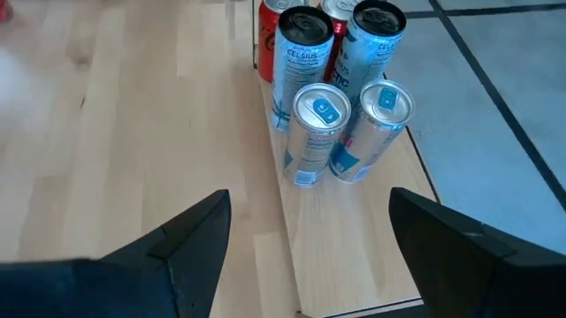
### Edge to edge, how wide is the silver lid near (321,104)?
50 mm

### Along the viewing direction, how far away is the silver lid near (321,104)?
256 mm

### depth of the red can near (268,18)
343 mm

